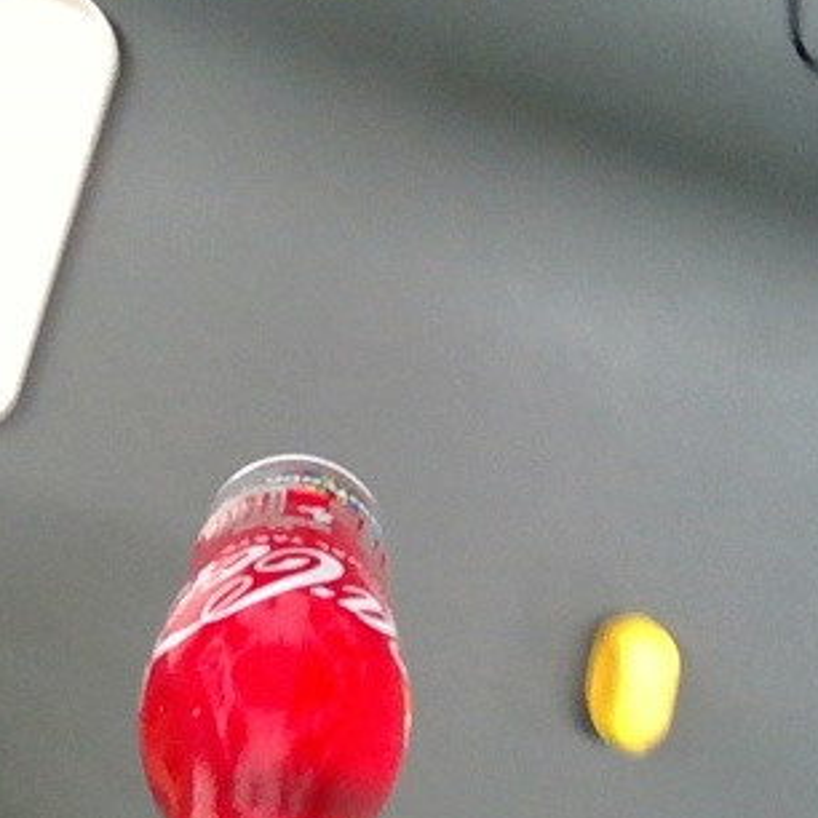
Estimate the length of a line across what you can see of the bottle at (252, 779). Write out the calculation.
Actual size ≈ 4.1 cm
Endpoints: (148, 777), (392, 783)
Size in the image = √((392 − 148)² + (783 − 777)²) = 244 px
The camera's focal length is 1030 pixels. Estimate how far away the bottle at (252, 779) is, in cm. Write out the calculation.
Distance from the camera = focal length × actual size / size in the image = 1030 × 4.1 / 244 = 17.3 cm
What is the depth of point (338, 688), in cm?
17.0
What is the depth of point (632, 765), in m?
0.679
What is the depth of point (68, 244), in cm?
63.5
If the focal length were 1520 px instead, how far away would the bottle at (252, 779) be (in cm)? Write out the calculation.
Distance from the camera = focal length × actual size / size in the image = 1520 × 4.1 / 244 = 25.5 cm
